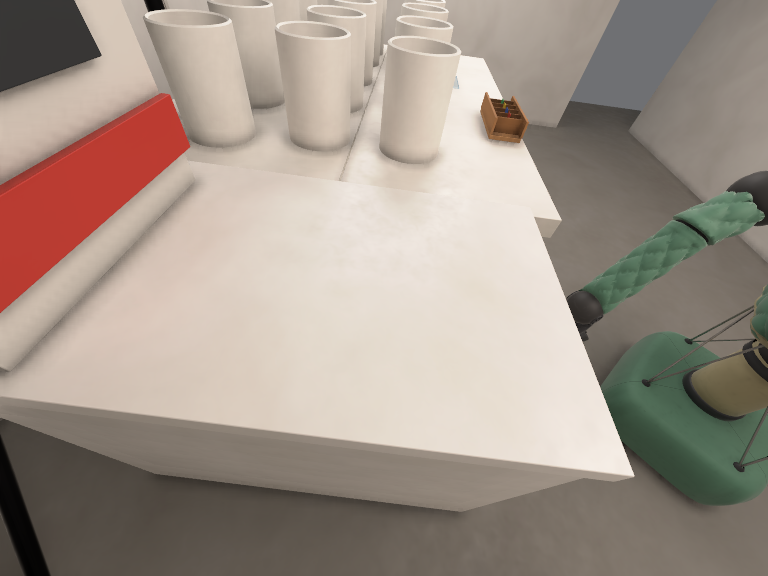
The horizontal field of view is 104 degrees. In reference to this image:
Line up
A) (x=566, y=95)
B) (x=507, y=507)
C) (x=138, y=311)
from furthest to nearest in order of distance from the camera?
(x=566, y=95)
(x=507, y=507)
(x=138, y=311)

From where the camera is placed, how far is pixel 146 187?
56.4 centimetres

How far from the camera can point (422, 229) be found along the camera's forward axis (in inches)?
26.06

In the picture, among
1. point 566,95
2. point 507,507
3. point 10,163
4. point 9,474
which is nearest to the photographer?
point 10,163

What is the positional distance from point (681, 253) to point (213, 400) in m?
0.845

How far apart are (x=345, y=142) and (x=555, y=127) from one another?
3.160 meters

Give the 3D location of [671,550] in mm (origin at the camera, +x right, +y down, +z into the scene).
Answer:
(878, 802, 918)

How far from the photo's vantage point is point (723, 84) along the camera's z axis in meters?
2.341

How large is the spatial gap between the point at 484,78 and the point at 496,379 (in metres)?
1.681

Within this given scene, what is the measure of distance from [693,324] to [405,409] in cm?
190.8

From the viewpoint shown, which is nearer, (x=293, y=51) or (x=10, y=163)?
(x=10, y=163)

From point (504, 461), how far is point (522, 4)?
11.248 feet

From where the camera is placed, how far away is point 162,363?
16.35 inches

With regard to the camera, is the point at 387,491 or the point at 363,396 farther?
the point at 387,491

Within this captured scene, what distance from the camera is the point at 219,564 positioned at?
80.6cm

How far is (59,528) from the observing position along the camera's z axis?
822 mm

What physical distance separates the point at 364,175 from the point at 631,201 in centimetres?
244.4

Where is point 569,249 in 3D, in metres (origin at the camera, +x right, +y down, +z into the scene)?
(1.129, -0.234, 1.830)

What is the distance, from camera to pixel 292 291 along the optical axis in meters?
0.517

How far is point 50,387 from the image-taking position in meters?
0.382

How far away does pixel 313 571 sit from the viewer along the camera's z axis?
81.4 cm

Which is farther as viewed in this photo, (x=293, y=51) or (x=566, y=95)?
(x=566, y=95)

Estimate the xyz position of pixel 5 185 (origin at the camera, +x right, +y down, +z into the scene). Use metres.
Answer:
(-0.443, -0.120, 0.352)
